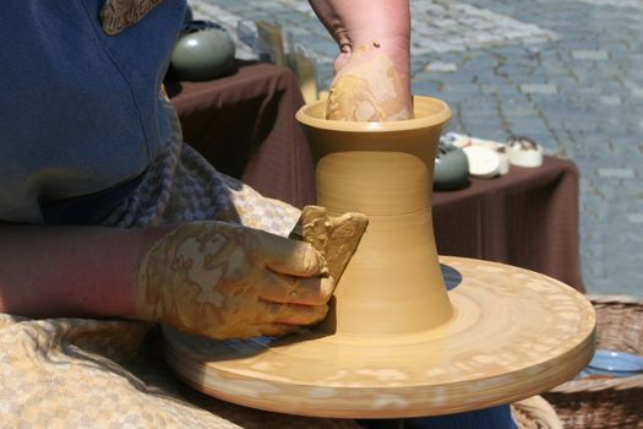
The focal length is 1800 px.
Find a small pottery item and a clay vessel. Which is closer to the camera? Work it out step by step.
Small pottery item: pixel (202, 52), depth ≈ 304.5 cm
Clay vessel: pixel (392, 215), depth ≈ 165.6 cm
Comparison: 165.6 < 304.5
Closer to the camera: clay vessel
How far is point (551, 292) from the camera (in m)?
1.750
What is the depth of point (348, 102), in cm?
165.6
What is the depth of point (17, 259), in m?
1.613
